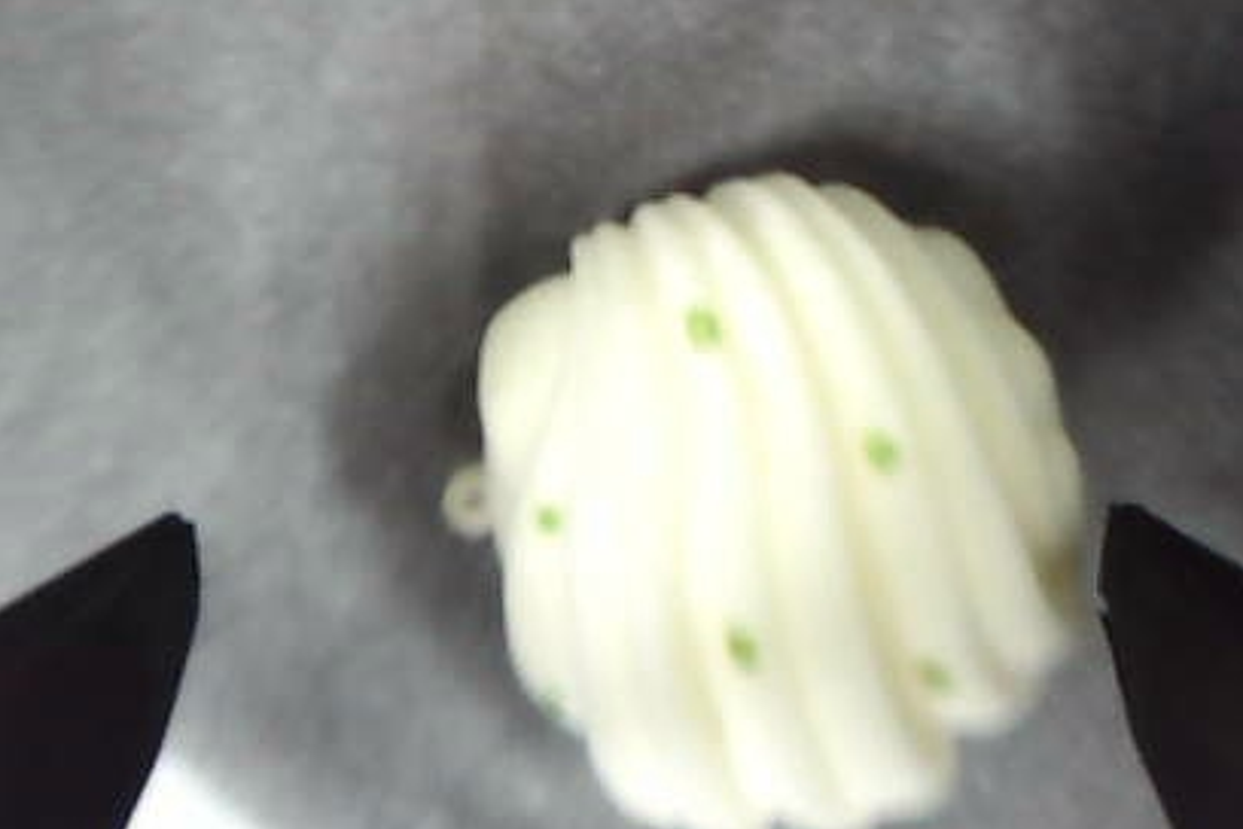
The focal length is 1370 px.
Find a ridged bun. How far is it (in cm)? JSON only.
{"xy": [778, 492], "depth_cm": 10.5}
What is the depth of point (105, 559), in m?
0.111
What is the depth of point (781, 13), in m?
0.130
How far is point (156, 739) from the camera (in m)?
0.114
